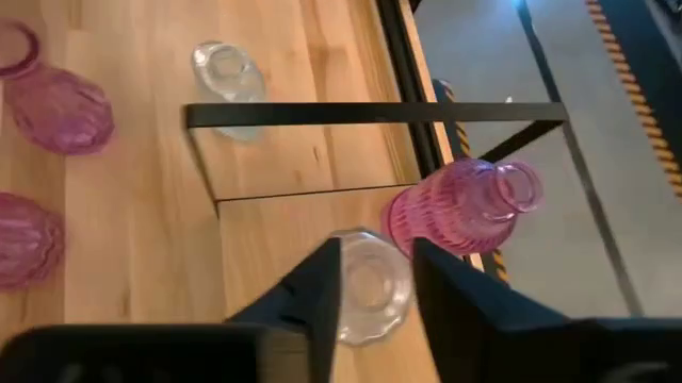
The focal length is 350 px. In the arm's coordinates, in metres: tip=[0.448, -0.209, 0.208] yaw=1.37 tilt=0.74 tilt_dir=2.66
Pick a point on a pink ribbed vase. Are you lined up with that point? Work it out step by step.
Pink ribbed vase: pixel (463, 207)
Where the gripper would land if it went straight down: (349, 268)
Error right in the picture ≈ 0.074 m
Error up in the picture ≈ 0.041 m
Picture right, in the arm's axes = (cos(yaw), sin(yaw)) = (cos(1.37), sin(1.37)) = (0.199, 0.980)
Picture up, in the arm's axes = (-sin(yaw), cos(yaw)) = (-0.980, 0.199)
Move = error right × picture right + error up × picture up = 0.074 × (0.199, 0.980) + 0.041 × (-0.980, 0.199) = (-0.025, 0.081) m
Target = tip + move = (0.448, -0.209) + (-0.025, 0.081) = (0.423, -0.128) m
Distance to move = √((-0.025)² + 0.081²) = 0.085 m
Lined up (within 0.02 m)? 0.085 ≥ 0.02, so no
